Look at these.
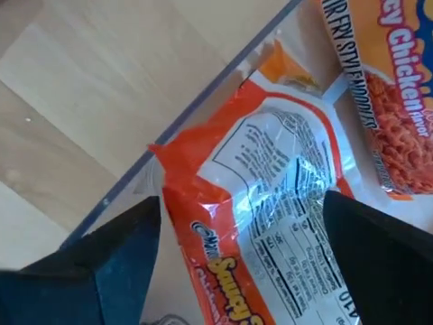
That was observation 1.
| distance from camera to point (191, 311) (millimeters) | 189 |
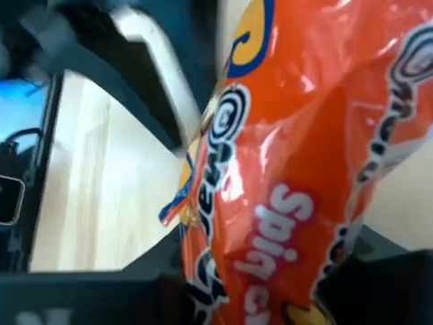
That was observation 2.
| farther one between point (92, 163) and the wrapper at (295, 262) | point (92, 163) |
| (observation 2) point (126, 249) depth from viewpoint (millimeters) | 177 |
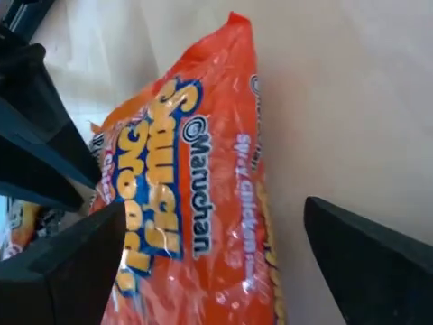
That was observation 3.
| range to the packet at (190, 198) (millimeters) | 102 |
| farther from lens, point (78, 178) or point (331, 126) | point (78, 178) |
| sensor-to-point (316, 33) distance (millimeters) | 114 |
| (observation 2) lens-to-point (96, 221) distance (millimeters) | 201 |
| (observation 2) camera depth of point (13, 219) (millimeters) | 262 |
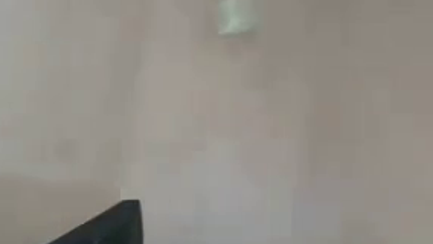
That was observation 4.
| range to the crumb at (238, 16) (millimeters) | 142 |
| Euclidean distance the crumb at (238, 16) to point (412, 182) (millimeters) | 66 |
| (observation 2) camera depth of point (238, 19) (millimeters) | 194 |
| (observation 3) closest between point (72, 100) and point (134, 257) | point (134, 257) |
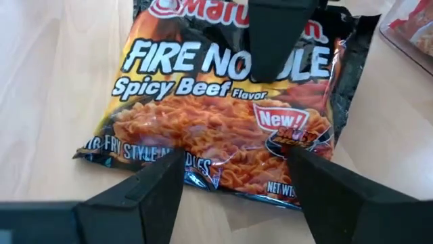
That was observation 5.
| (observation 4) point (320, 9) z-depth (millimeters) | 148 |
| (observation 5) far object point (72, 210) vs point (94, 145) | point (94, 145) |
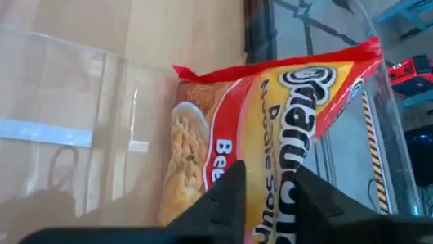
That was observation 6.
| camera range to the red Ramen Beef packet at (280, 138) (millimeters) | 95 |
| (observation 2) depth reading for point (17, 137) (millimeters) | 313 |
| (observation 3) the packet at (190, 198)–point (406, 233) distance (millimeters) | 66 |
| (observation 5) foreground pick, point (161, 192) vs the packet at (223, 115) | point (161, 192) |
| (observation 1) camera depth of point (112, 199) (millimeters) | 166 |
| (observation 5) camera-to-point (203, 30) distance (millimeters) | 109 |
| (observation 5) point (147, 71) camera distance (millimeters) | 111 |
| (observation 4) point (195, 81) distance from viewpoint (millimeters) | 130 |
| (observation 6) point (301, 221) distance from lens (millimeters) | 74 |
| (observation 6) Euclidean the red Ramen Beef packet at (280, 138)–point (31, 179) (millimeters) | 117 |
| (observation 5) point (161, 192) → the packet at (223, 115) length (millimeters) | 46 |
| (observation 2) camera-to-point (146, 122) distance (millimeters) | 146 |
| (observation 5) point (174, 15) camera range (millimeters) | 110 |
